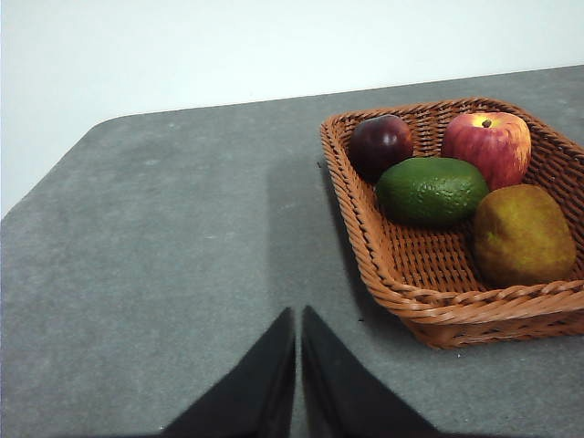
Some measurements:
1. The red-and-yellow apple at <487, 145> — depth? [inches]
roughly 12.9 in
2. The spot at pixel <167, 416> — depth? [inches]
roughly 9.1 in
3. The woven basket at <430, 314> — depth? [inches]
roughly 7.8 in
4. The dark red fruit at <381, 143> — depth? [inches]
roughly 14.8 in
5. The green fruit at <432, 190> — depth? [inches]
roughly 12.1 in
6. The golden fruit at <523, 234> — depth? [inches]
roughly 9.7 in
